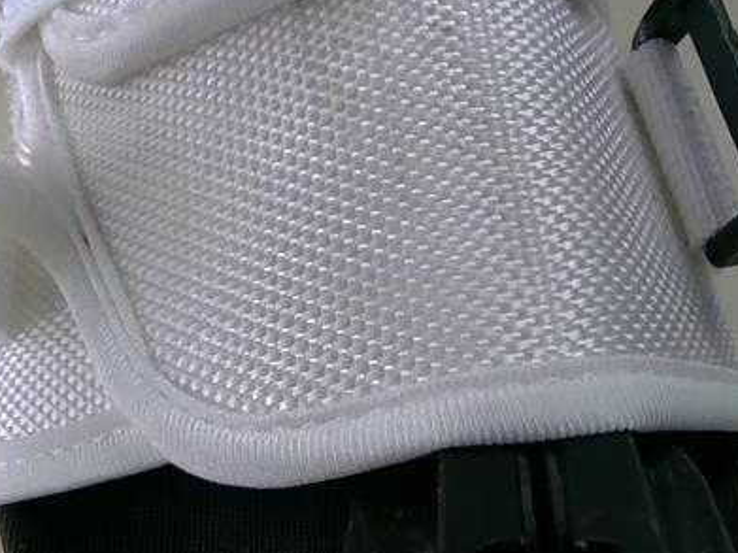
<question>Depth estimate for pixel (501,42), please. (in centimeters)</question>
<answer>8.6</answer>
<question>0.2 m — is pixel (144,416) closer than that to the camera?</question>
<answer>Yes.</answer>
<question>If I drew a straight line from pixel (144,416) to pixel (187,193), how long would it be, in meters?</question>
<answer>0.027</answer>
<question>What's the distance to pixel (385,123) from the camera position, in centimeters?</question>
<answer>8.4</answer>
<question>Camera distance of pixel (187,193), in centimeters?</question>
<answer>9.3</answer>
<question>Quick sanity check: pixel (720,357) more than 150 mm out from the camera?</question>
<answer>No.</answer>
